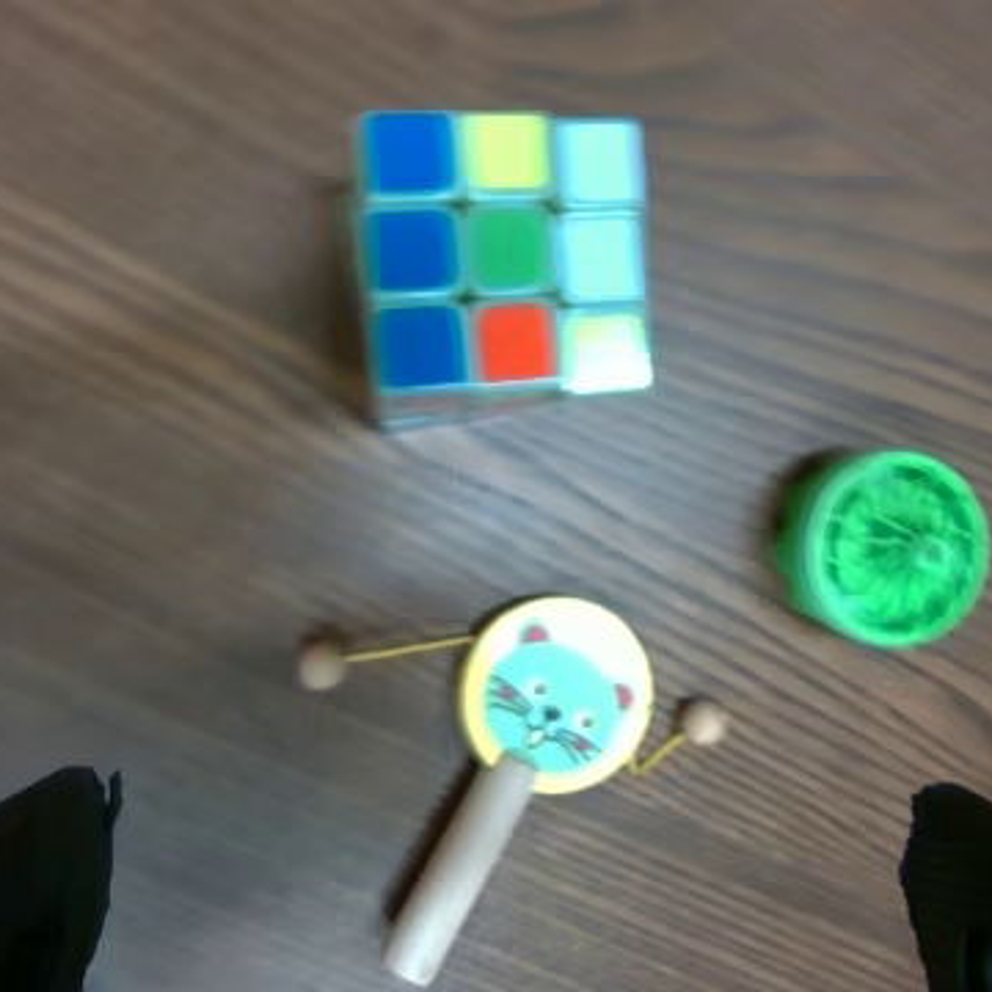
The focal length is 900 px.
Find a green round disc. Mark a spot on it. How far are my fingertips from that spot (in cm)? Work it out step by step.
Where the fingertips would meet: at (507, 815), depth: about 9.5 cm
Green round disc: at (883, 552), depth: about 23.2 cm
Ahead = object depth - fingertip depth = 23.2 - 9.5 = 13.7 cm
Right of the fingertips: about 9.6 cm
Down from the fingertips: about -2.0 cm
Total distance = sqrt(ahead^2 + right^2 + down^2) = sqrt(13.7^2 + 9.6^2 + (-2.0)^2) = 16.8 cm
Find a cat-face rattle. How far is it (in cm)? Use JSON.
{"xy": [558, 676], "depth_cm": 22.9}
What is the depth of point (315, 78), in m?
0.225
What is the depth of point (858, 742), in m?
0.257
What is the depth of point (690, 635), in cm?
24.7
